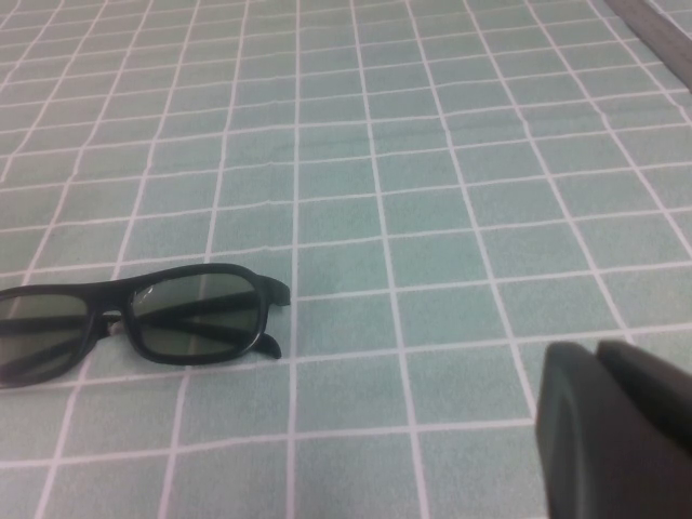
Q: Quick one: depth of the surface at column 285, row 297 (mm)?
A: I'd say 340 millimetres.
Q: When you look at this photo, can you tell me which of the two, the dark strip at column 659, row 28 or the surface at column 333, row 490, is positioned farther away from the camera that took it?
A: The dark strip at column 659, row 28 is further away.
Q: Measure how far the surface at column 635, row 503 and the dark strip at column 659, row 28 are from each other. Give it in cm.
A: They're about 55.4 centimetres apart.
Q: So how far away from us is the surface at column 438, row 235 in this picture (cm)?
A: It's about 36.8 centimetres away.
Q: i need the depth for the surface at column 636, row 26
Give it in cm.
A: 53.2 centimetres from the camera.
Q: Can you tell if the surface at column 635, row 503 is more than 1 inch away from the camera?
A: yes
